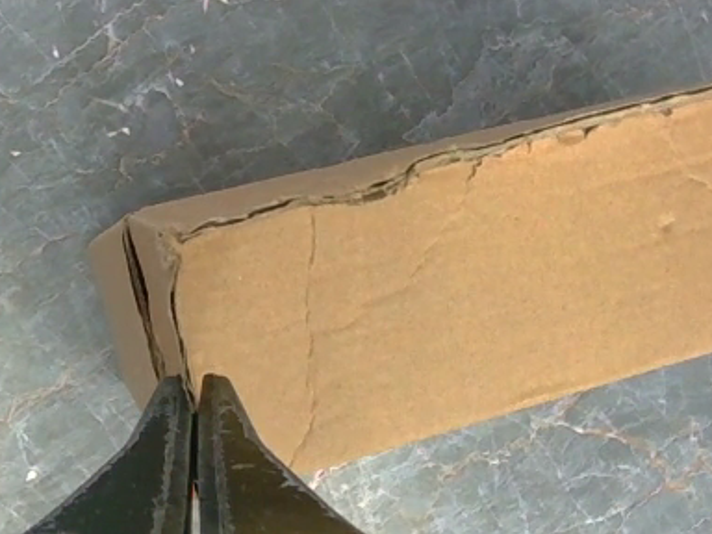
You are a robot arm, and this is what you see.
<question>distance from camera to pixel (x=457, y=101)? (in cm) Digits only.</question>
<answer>38.7</answer>
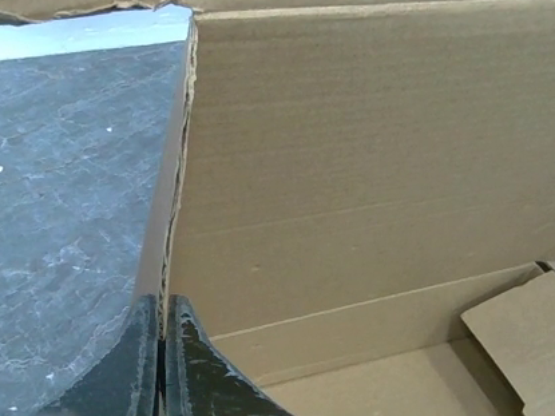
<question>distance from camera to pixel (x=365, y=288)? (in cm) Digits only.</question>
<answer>28.9</answer>
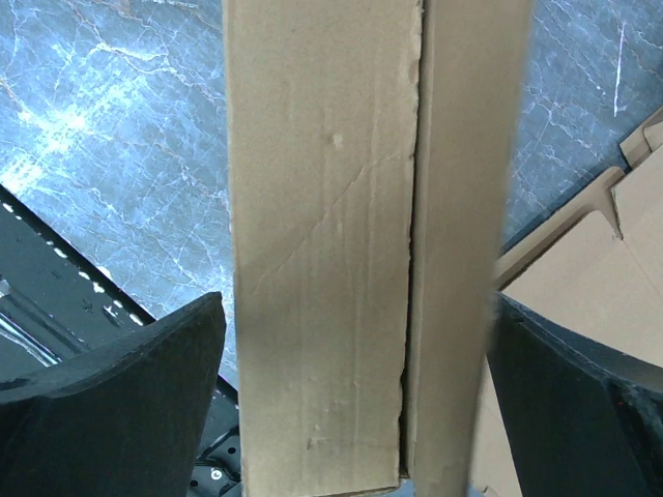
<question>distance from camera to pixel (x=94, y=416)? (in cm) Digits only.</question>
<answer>7.8</answer>
